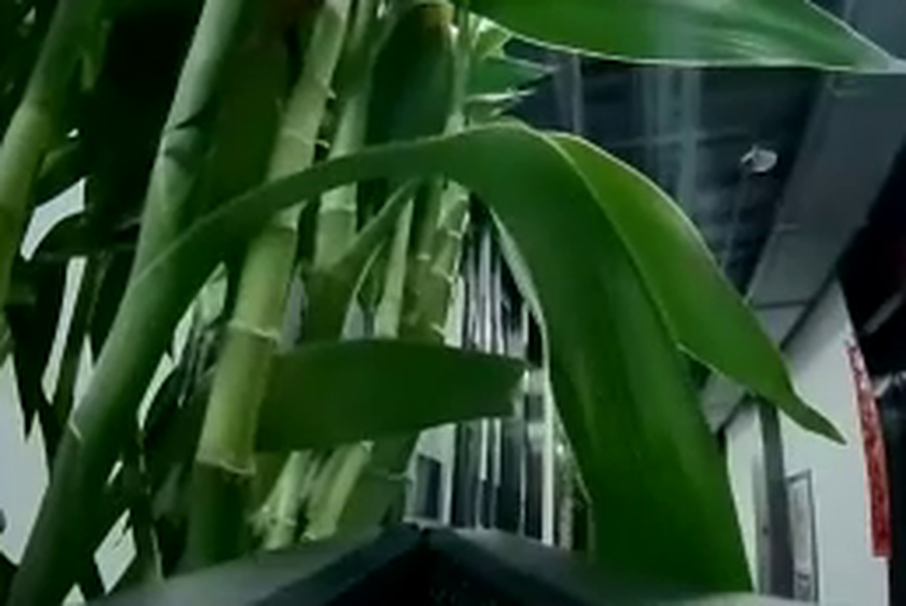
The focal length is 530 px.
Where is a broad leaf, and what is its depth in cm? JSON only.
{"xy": [341, 394], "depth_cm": 14.0}
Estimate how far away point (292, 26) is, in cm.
14.4
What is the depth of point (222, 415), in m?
0.126
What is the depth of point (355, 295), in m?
0.193
